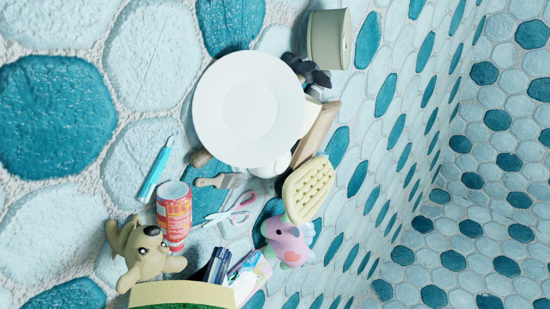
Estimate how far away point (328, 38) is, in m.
0.797
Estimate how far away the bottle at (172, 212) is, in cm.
71.2
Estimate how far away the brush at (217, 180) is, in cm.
81.8
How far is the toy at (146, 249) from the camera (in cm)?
62.8
